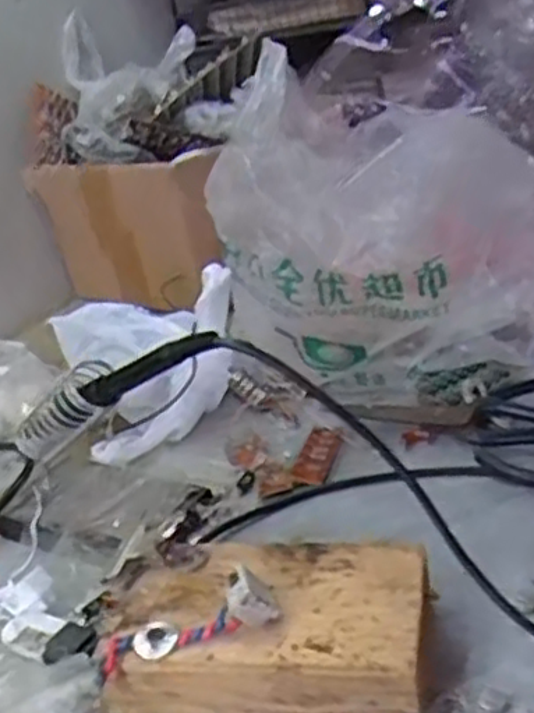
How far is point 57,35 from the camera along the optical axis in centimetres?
83.3

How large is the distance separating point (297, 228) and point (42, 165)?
1.292 ft

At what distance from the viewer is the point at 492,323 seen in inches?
23.06

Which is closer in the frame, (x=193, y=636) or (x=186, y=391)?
(x=193, y=636)

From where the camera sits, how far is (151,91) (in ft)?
2.64

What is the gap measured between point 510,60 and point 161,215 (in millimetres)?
342

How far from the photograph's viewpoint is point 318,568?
409 mm

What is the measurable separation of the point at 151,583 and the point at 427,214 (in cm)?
25.1

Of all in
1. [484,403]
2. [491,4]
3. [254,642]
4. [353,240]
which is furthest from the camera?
[491,4]

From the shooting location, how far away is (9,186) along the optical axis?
83.2cm

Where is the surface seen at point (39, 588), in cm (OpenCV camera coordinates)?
(-12.1, 12.4, 46.7)

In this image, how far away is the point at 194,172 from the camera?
28.82 inches

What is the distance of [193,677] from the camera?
0.37 metres

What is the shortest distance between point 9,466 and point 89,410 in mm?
126

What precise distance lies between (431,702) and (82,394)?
0.24 meters

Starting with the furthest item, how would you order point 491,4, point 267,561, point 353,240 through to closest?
point 491,4 > point 353,240 > point 267,561

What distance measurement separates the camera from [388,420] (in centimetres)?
55.6

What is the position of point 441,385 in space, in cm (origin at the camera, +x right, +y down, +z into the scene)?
(12.1, 2.0, 59.5)

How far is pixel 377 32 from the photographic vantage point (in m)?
0.70

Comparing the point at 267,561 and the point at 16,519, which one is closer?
the point at 267,561

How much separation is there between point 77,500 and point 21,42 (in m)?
0.46

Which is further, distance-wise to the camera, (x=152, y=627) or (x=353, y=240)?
(x=353, y=240)

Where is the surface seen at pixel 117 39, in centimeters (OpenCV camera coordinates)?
(-14.9, -31.7, 89.0)
